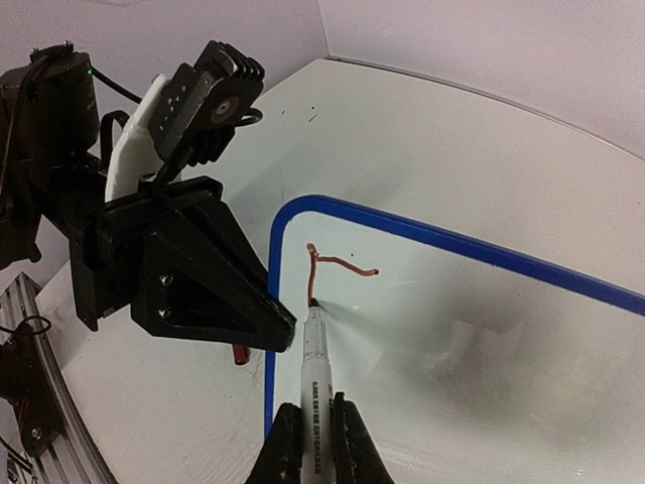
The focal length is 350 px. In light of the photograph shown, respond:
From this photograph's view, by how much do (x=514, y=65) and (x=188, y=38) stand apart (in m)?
0.523

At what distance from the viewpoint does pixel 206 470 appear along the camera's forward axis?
246mm

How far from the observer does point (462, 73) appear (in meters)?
0.525

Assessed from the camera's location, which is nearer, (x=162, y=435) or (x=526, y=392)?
(x=526, y=392)

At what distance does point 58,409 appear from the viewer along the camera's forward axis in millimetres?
290

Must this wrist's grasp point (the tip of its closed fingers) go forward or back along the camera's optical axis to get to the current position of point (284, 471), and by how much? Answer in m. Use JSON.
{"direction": "back", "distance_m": 0.033}

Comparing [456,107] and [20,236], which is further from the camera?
[456,107]

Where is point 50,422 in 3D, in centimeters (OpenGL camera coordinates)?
(-29.5, -20.1, -27.3)

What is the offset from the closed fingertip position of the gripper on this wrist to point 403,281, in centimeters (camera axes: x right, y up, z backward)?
(2.9, 3.7, -2.8)

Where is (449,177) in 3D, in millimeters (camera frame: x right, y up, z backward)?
(161, 78, -390)

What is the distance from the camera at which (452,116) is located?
461mm

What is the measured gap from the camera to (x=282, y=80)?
0.655 meters

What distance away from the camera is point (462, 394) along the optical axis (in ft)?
0.403

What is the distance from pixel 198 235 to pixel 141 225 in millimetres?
27

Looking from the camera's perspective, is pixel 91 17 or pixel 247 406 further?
pixel 91 17

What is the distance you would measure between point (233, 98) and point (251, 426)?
25.4cm

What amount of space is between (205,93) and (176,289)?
0.303 ft

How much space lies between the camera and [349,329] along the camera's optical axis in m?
0.142

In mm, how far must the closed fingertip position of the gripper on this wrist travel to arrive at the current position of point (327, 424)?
10

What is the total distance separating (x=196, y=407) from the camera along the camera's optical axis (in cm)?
28.4

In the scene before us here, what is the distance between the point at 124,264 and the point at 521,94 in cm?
59.5

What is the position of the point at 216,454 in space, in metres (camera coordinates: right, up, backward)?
(-0.086, -0.183, -0.255)

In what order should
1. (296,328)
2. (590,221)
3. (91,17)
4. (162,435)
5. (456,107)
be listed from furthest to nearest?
(456,107) > (91,17) > (590,221) > (162,435) > (296,328)

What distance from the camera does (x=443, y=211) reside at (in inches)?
14.26

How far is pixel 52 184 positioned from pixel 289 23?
59.4 cm

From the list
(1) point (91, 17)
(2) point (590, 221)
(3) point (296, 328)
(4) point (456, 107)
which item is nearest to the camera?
(3) point (296, 328)

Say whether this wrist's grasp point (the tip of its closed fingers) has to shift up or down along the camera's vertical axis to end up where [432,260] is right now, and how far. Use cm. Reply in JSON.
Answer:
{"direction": "up", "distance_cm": 4.5}
